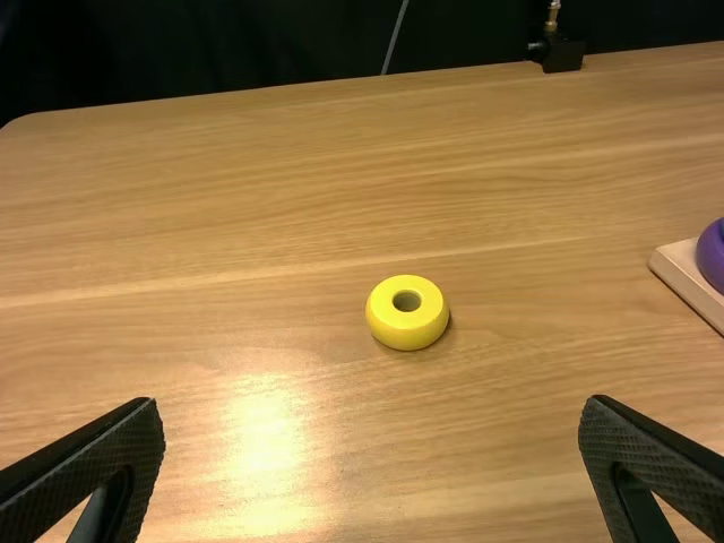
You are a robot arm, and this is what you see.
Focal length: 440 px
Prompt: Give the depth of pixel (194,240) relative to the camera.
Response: 0.346 metres

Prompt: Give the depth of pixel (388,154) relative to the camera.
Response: 0.421 metres

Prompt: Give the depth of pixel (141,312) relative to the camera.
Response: 0.292 metres

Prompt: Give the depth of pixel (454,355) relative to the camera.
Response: 0.251 metres

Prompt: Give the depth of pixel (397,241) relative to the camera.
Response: 0.327 metres

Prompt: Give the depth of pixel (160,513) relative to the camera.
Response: 0.200 metres

